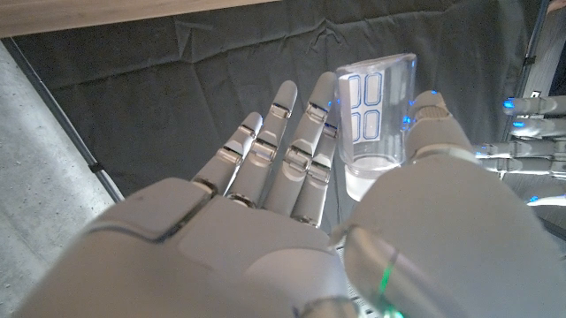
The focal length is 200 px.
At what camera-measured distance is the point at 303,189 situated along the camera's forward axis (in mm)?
112

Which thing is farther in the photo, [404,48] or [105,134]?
[404,48]

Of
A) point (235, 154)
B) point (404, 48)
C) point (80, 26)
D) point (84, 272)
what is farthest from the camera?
point (404, 48)

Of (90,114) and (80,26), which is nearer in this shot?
(80,26)

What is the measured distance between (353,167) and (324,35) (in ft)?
1.927

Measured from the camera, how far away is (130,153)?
0.622m

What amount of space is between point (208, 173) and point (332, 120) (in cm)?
7.9

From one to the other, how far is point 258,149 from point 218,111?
0.564m

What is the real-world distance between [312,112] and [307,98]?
559 mm

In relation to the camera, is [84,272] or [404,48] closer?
[84,272]

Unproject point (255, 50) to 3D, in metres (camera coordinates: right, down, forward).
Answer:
(-0.091, -0.306, 0.565)

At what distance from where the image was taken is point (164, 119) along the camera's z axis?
0.598 m

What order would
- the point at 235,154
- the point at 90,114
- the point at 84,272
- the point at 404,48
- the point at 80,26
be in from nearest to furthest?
the point at 84,272
the point at 235,154
the point at 80,26
the point at 90,114
the point at 404,48

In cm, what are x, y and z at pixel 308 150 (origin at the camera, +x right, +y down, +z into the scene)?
(1.2, -0.8, 10.9)

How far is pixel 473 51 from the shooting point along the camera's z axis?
70.9 centimetres

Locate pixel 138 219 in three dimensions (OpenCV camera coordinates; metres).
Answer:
(-0.045, 0.015, 0.060)

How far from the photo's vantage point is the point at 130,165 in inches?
25.07

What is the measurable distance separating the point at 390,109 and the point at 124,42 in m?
0.678

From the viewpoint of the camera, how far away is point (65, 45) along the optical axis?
49.2cm

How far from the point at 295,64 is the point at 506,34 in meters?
0.785

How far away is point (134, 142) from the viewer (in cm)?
61.1

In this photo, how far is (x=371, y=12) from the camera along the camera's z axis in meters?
0.585

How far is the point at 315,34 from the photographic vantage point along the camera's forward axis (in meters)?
0.577
